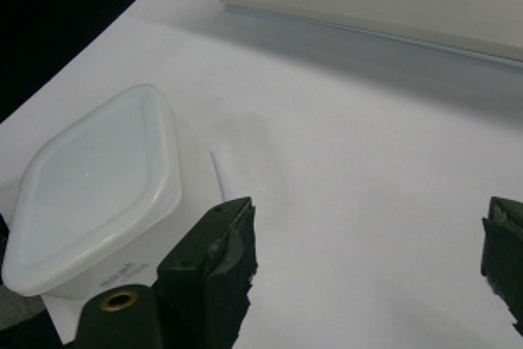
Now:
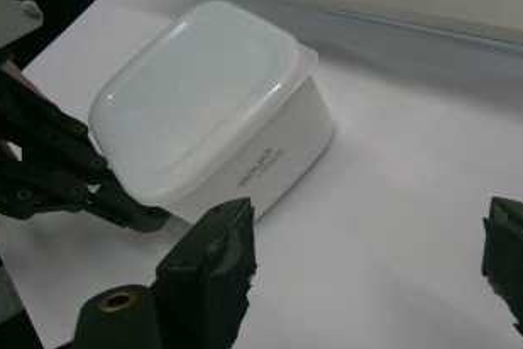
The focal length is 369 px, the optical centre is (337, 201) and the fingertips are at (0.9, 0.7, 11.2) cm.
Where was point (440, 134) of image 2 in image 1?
[446, 145]
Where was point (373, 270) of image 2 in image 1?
[372, 275]
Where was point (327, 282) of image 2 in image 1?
[326, 288]
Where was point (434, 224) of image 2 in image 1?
[434, 231]
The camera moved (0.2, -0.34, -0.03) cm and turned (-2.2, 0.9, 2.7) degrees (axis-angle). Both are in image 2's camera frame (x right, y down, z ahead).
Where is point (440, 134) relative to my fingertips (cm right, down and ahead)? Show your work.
Same point in image 1: (446, 145)
Lens distortion: small
Without the rotation = (446, 145) rotated by (2.2, -0.9, -2.7) degrees = (437, 126)
Parallax in y = 126 - 134 = -8 px, too small to triangulate
Depth ≈ 20.3 cm
Right of the camera = (x - centre x) × depth / focal length = (440 - 337) × 20.3 / 369 = 5.7 cm
Down from the camera = (y - centre y) × depth / focal length = (134 - 201) × 20.3 / 369 = -3.7 cm
From the fingertips = (right, down, depth) - fingertips = (5.7, -3.7, 20.3) - (0.9, 0.7, 11.2) = (4.8, -4.4, 9.1) cm
If I closed now, would that point be between the fingertips? no
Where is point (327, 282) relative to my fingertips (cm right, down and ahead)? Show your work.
Same point in image 1: (326, 288)
Lens distortion: small
Without the rotation = (326, 288) rotated by (2.2, -0.9, -2.7) degrees = (324, 274)
Parallax in y = 274 - 282 = -8 px, too small to triangulate
Depth ≈ 18.9 cm
Right of the camera = (x - centre x) × depth / focal length = (327 - 337) × 18.9 / 369 = -0.5 cm
Down from the camera = (y - centre y) × depth / focal length = (282 - 201) × 18.9 / 369 = 4.1 cm
From the fingertips = (right, down, depth) - fingertips = (-0.5, 4.1, 18.9) - (0.9, 0.7, 11.2) = (-1.4, 3.4, 7.7) cm
If I closed now, would that point be between the fingertips? no
